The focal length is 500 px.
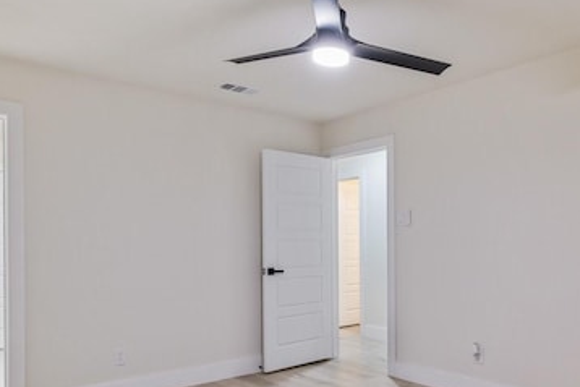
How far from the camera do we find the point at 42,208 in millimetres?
3724

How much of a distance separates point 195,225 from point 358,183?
3.13m

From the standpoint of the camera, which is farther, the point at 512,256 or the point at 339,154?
the point at 339,154

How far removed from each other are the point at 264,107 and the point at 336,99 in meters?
0.71

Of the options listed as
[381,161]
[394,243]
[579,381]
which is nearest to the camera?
[579,381]

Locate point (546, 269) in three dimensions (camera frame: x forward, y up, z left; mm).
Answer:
(3267, -525, -1779)

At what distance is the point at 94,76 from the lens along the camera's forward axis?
3.99m

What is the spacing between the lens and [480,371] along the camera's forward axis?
360cm

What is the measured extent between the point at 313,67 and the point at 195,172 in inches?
57.2

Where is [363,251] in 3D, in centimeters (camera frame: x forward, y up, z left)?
(654, -79, -100)

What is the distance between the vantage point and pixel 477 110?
151 inches

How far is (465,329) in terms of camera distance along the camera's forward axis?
3.75m

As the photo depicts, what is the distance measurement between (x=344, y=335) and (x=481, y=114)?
12.3ft

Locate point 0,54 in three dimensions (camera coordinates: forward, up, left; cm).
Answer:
(359, 90, 190)

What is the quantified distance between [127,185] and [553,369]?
3.45m

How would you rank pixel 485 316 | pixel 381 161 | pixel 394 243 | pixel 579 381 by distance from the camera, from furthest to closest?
pixel 381 161 → pixel 394 243 → pixel 485 316 → pixel 579 381

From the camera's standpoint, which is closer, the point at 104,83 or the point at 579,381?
the point at 579,381

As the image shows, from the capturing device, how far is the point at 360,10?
2808mm

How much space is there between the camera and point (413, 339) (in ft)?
13.7

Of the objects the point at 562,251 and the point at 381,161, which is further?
the point at 381,161

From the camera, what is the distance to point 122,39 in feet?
10.8

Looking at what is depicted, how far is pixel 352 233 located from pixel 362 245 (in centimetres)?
98

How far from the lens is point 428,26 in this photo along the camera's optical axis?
9.75 feet
